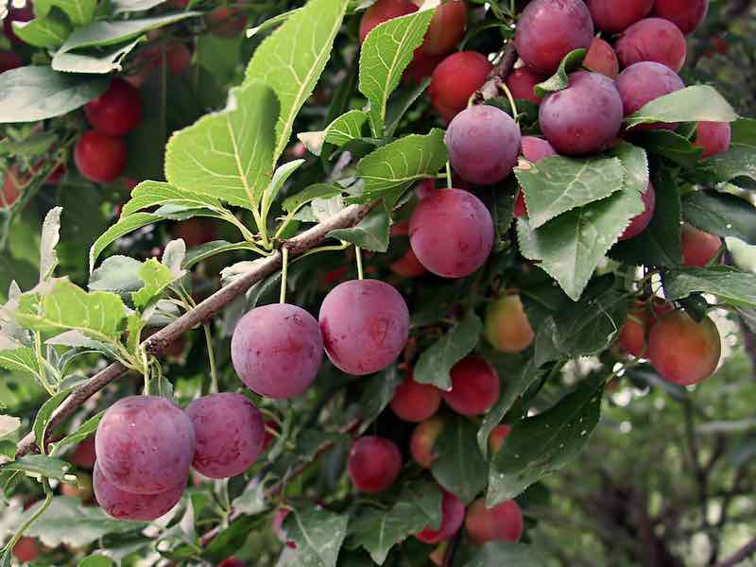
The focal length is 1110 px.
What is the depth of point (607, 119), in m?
0.363
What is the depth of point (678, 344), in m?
0.412
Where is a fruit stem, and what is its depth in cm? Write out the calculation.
Position in the image: (283, 273)
Edges: (283, 302), (284, 246)
Span in the image = √((284 − 283)² + (302 − 246)²) = 56 px
Actual span ≈ 1.8 cm
Distance = focal length × actual span / span in the image = 1110 × 1.8 / 56 = 35.7 cm
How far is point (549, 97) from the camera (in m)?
0.376
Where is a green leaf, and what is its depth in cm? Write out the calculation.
Position in the image: (118, 30)
Edges: (58, 51), (201, 13)
Span in the image = √((201 − 58)² + (51 − 13)²) = 148 px
Actual span ≈ 6.2 cm
Distance = focal length × actual span / span in the image = 1110 × 6.2 / 148 = 46.5 cm
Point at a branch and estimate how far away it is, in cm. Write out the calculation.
Position in the image: (200, 315)
Edges: (16, 448), (368, 204)
Span in the image = √((368 − 16)² + (448 − 204)²) = 428 px
Actual span ≈ 13.8 cm
Distance = focal length × actual span / span in the image = 1110 × 13.8 / 428 = 35.8 cm
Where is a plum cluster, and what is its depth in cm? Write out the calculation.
Position in the image: (168, 450)
Edges: (93, 478), (261, 416)
Span in the image = √((261 − 93)² + (478 − 416)²) = 179 px
Actual span ≈ 5.5 cm
Distance = focal length × actual span / span in the image = 1110 × 5.5 / 179 = 34.1 cm
